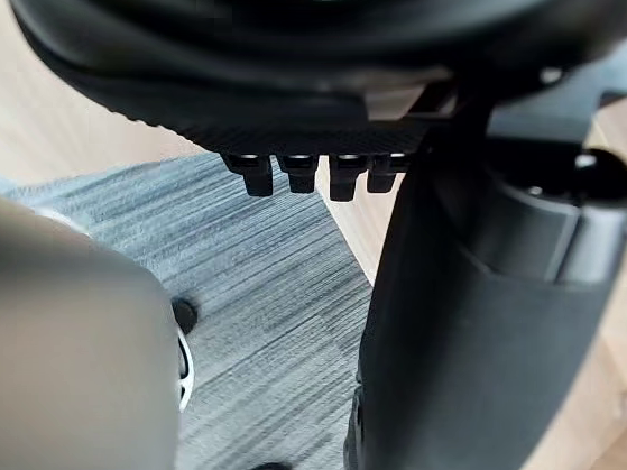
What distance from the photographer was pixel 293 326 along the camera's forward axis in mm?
600

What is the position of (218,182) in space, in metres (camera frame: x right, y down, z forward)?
(-0.172, -0.095, 0.613)

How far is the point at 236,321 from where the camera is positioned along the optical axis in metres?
0.578

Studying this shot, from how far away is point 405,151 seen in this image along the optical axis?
0.247 ft

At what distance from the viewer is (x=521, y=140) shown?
4.6cm

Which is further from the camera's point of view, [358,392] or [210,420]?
[210,420]

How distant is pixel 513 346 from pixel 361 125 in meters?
0.043

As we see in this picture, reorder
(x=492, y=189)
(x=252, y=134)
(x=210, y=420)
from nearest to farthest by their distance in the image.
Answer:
(x=492, y=189) < (x=252, y=134) < (x=210, y=420)

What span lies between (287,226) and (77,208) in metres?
0.342

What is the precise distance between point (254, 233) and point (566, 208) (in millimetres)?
590

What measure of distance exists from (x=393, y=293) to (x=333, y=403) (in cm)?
61.2

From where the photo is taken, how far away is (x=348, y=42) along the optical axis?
0.043m

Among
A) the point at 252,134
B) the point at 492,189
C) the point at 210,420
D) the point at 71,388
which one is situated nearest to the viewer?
the point at 492,189

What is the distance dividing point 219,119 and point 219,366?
0.571m

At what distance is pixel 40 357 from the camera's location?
0.414 ft

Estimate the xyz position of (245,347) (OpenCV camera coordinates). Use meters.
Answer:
(-0.118, 0.194, 0.575)

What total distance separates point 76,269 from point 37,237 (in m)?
0.020

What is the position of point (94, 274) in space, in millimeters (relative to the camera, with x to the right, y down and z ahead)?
(-106, 19, 164)

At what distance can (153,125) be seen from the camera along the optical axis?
67mm

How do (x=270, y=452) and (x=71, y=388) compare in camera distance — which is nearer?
(x=71, y=388)

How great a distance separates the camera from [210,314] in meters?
0.570

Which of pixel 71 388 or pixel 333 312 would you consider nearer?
pixel 71 388

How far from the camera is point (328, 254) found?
2.102ft
